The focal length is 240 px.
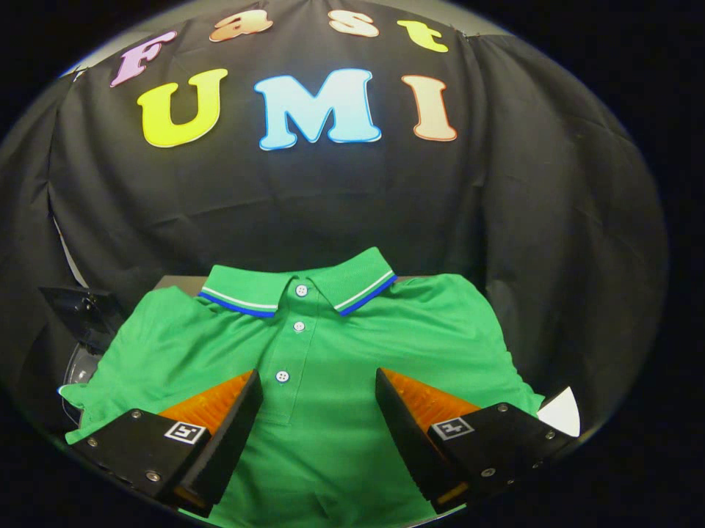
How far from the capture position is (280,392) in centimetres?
13.8

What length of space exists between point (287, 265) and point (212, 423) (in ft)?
2.42

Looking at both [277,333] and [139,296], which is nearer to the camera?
[277,333]

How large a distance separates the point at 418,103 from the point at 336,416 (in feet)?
2.77

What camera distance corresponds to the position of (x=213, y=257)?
0.70 m

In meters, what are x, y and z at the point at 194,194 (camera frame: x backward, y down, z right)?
(-0.590, -0.252, -0.471)

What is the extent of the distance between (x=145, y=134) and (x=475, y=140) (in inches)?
42.92

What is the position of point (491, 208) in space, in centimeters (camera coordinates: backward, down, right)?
(-71.7, -22.1, 48.8)

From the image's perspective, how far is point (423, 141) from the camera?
63.8 centimetres

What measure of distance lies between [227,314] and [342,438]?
0.15 m

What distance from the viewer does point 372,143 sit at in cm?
62.3

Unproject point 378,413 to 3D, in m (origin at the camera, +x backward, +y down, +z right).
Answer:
(-0.128, 0.111, 0.021)

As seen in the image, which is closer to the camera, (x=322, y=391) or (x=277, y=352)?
(x=322, y=391)

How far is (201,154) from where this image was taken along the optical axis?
540mm

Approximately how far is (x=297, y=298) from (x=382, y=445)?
15.2 cm

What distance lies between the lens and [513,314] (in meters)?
0.70

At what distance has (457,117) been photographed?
0.60 m

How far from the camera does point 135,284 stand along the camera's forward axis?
61.5cm

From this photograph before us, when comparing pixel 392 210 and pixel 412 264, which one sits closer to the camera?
pixel 392 210

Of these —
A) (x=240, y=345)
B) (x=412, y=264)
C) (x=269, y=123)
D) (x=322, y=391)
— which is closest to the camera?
(x=322, y=391)

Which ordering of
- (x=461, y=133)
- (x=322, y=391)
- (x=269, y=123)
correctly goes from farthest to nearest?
(x=461, y=133) > (x=269, y=123) > (x=322, y=391)

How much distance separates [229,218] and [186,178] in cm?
21.0

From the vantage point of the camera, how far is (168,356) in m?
0.14
